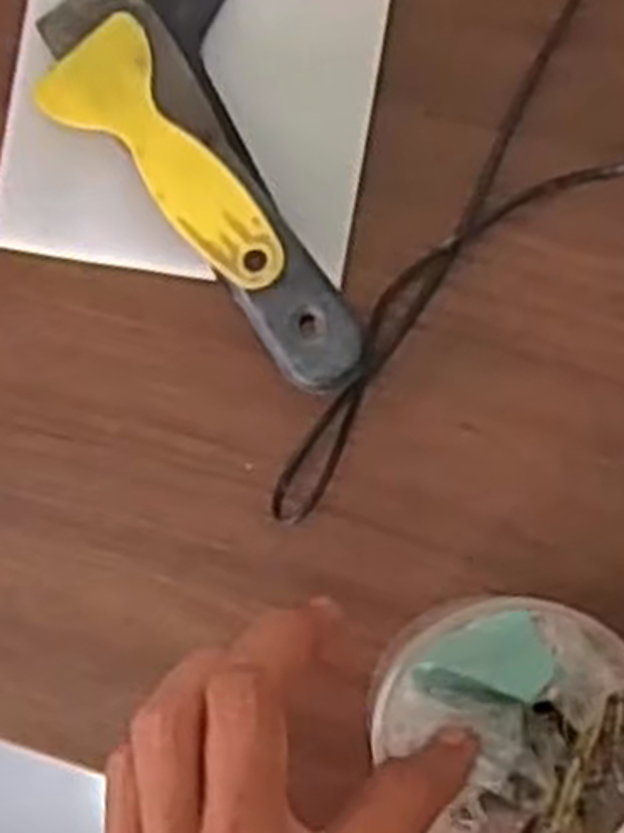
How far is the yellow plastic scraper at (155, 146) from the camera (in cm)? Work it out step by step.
Edge pixels: (66, 54), (284, 271)
Actual size ≈ 11.5 cm
Apparent size = √((284 - 66)² + (271 - 54)²) = 308 px
Focal length ≈ 1340 px
Depth = focal length · actual size / apparent size = 1340 · 11.5 / 308 = 50.0 cm
